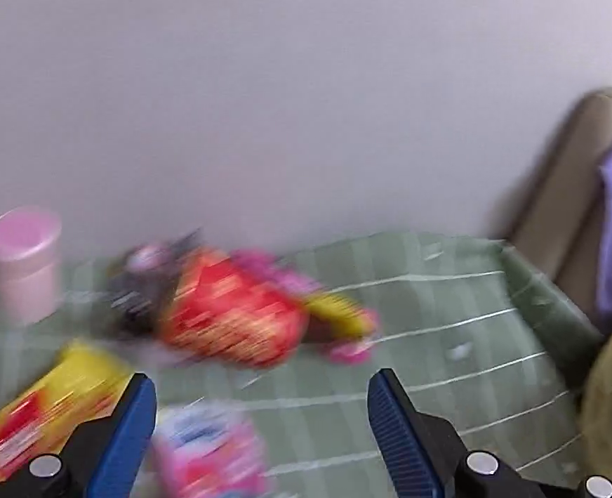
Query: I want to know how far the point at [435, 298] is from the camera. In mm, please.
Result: About 363 millimeters.
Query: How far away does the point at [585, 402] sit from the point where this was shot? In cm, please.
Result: About 34.4 centimeters.
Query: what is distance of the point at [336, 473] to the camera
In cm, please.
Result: About 26.3 centimeters.
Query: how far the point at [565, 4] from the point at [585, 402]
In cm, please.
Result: About 37.4 centimeters.
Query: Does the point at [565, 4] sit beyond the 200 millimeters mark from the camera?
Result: Yes.
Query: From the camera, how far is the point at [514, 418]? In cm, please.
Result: About 34.5 centimeters.
